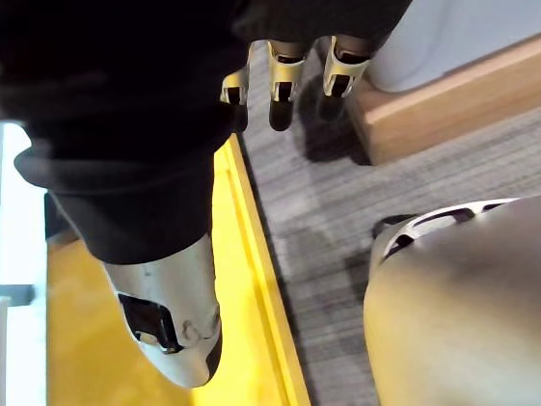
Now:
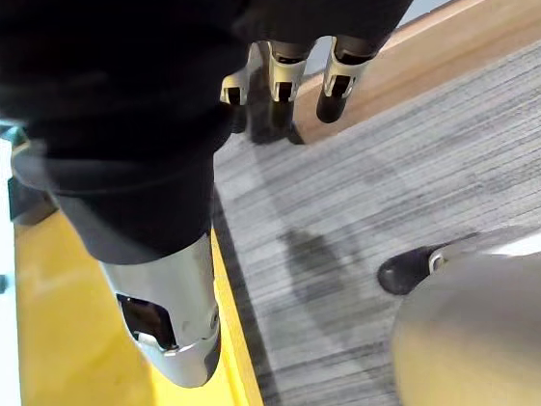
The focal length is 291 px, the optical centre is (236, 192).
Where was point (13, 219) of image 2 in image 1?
[47, 238]
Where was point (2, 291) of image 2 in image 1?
[29, 302]
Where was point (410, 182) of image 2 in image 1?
hidden
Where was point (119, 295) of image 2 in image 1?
on the gripper
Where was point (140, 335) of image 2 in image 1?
on the gripper
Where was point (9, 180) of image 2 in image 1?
[42, 194]
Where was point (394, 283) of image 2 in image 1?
hidden
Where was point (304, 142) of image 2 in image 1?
[370, 163]
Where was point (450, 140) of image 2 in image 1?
out of view
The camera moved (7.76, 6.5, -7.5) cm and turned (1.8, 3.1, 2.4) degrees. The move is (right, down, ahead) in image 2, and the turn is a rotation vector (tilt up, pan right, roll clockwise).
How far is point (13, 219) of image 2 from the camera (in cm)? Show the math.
Match in image 1: (47, 238)
Lens distortion: small
Without the rotation = (47, 238) rotated by (-1.8, -3.1, -2.4) degrees = (25, 258)
Disparity in y = 258 - 219 = 39 px
Pixels from centre = 258 - 192 = 66 px
Depth = (focal length × move down - pixels from centre × move ahead) / disparity = (291 × 6.5 - 66 × (-7.5)) / 39 = (1891.5 - (-495)) / 39 = 2386.5 / 39 = 61.2 cm
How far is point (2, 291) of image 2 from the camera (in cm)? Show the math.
Match in image 1: (29, 302)
Lens distortion: small
Without the rotation = (29, 302) rotated by (-1.8, -3.1, -2.4) degrees = (7, 327)
Disparity in y = 327 - 291 = 36 px
Pixels from centre = 327 - 192 = 135 px
Depth = (focal length × move down - pixels from centre × move ahead) / disparity = (291 × 6.5 - 135 × (-7.5)) / 36 = (1891.5 - (-1012.5)) / 36 = 2904 / 36 = 80.7 cm
